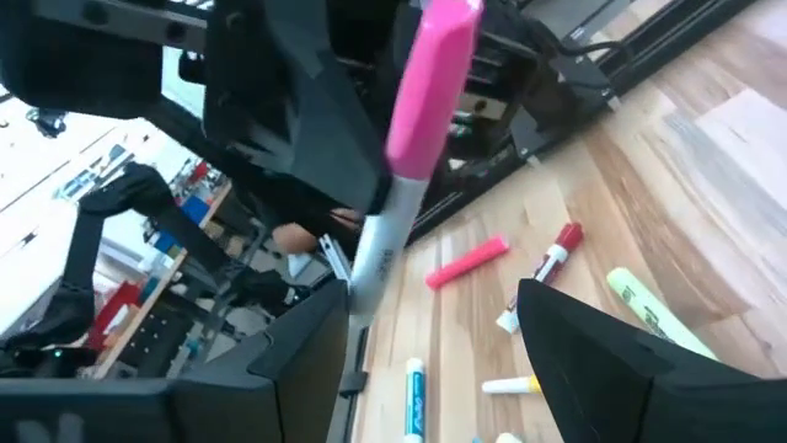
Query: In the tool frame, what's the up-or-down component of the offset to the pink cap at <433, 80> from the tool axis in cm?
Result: up by 5.5 centimeters
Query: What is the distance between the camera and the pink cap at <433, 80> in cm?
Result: 8.1 centimeters
